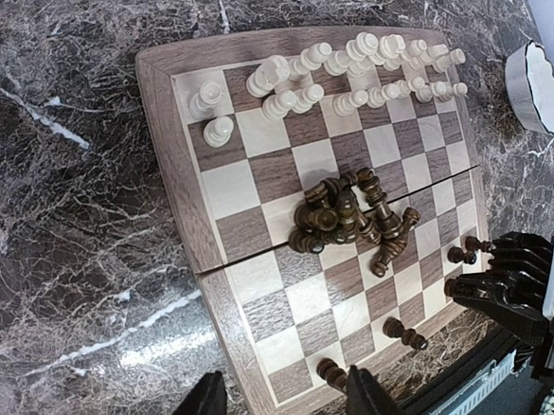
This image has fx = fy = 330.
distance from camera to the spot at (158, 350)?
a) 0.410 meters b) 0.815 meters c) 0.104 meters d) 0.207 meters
d) 0.207 meters
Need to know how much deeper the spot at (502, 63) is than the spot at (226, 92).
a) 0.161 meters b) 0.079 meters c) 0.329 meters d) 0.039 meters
a) 0.161 meters
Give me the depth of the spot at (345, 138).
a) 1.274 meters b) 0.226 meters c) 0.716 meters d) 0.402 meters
b) 0.226 meters
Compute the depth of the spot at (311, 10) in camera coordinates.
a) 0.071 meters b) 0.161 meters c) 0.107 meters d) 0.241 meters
d) 0.241 meters
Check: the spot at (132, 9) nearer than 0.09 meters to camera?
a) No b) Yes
a) No
